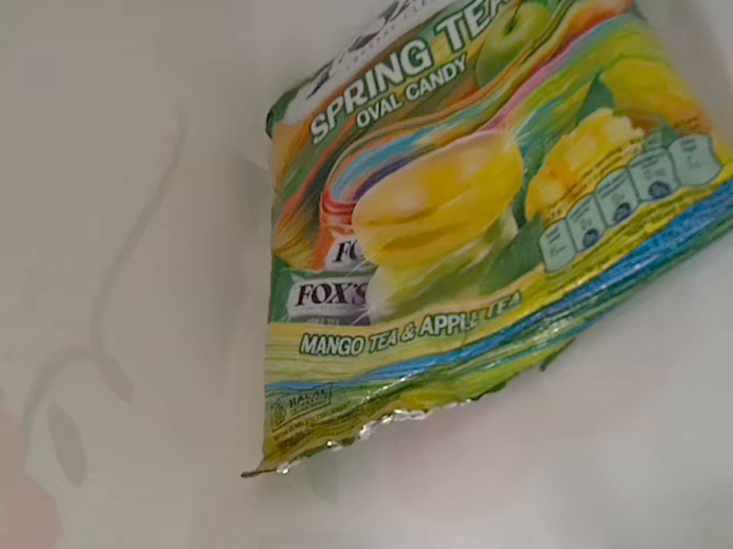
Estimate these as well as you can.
Operator: For this image, determine the depth of the green-yellow snack @ (488, 193).
Robot: Maybe 20.8 cm.
Operator: How far apart, point to point, are the green-yellow snack @ (488, 193) and the spot at (510, 438)?
Robot: Around 6.7 cm.
Operator: Estimate the camera's range to the spot at (510, 438).
Robot: It's 17.5 cm away.
